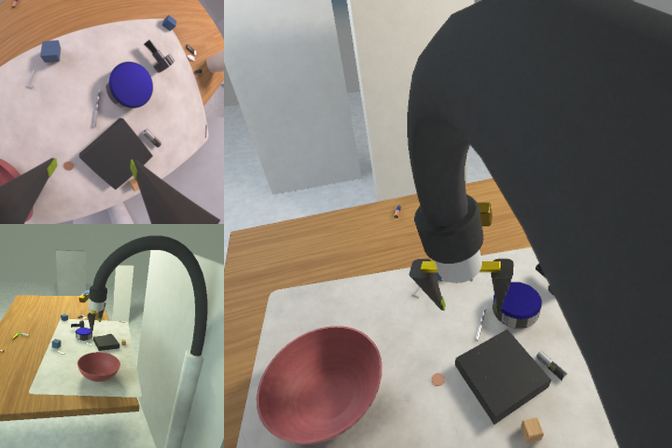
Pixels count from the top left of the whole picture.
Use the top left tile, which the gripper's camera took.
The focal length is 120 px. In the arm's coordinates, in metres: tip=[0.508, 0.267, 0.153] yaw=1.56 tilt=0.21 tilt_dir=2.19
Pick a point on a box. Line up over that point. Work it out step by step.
Box: pixel (115, 153)
Where the gripper would land: (87, 139)
Gap right in the image ≈ 0.048 m
Gap up in the image ≈ -0.022 m
Image right, in the arm's axes = (cos(yaw), sin(yaw)) = (cos(1.56), sin(1.56)) = (0.011, 1.000)
Image up, in the arm's axes = (-sin(yaw), cos(yaw)) = (-1.000, 0.011)
Move = gap right * image right + gap up * image up = 0.048 * (0.011, 1.000) + (-0.022) * (-1.000, 0.011) = (0.023, 0.048) m
Goal = tip + move = (0.508, 0.267) + (0.023, 0.048) = (0.531, 0.315) m
Length of the move = sqrt(0.023^2 + 0.048^2) = 0.053 m
Lined up before the move (within 0.02 m)? 0.053 >= 0.02, so no
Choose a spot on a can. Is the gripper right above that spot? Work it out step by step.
Can: pixel (129, 85)
Where the gripper would land: (87, 139)
Gap right in the image ≈ 0.069 m
Gap up in the image ≈ 0.096 m
Image right, in the arm's axes = (cos(yaw), sin(yaw)) = (cos(1.56), sin(1.56)) = (0.011, 1.000)
Image up, in the arm's axes = (-sin(yaw), cos(yaw)) = (-1.000, 0.011)
Move = gap right * image right + gap up * image up = 0.069 * (0.011, 1.000) + 0.096 * (-1.000, 0.011) = (-0.095, 0.070) m
Goal = tip + move = (0.508, 0.267) + (-0.095, 0.070) = (0.413, 0.337) m
Length of the move = sqrt((-0.095)^2 + 0.070^2) = 0.118 m
Lined up (within 0.02 m)? 0.118 >= 0.02, so no
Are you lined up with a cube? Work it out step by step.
Cube: pixel (134, 184)
Where the gripper would land: (87, 139)
Gap right in the image ≈ 0.091 m
Gap up in the image ≈ -0.100 m
Image right, in the arm's axes = (cos(yaw), sin(yaw)) = (cos(1.56), sin(1.56)) = (0.011, 1.000)
Image up, in the arm's axes = (-sin(yaw), cos(yaw)) = (-1.000, 0.011)
Move = gap right * image right + gap up * image up = 0.091 * (0.011, 1.000) + (-0.100) * (-1.000, 0.011) = (0.101, 0.090) m
Goal = tip + move = (0.508, 0.267) + (0.101, 0.090) = (0.609, 0.357) m
Length of the move = sqrt(0.101^2 + 0.090^2) = 0.135 m
Lined up (within 0.02 m)? 0.135 >= 0.02, so no
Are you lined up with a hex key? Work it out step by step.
Hex key: pixel (30, 79)
Where the gripper would land: (87, 139)
Gap right in the image ≈ -0.111 m
Gap up in the image ≈ 0.113 m
Image right, in the arm's axes = (cos(yaw), sin(yaw)) = (cos(1.56), sin(1.56)) = (0.011, 1.000)
Image up, in the arm's axes = (-sin(yaw), cos(yaw)) = (-1.000, 0.011)
Move = gap right * image right + gap up * image up = -0.111 * (0.011, 1.000) + 0.113 * (-1.000, 0.011) = (-0.114, -0.110) m
Goal = tip + move = (0.508, 0.267) + (-0.114, -0.110) = (0.394, 0.157) m
Length of the move = sqrt((-0.114)^2 + (-0.110)^2) = 0.158 m
Lined up (within 0.02 m)? 0.158 >= 0.02, so no
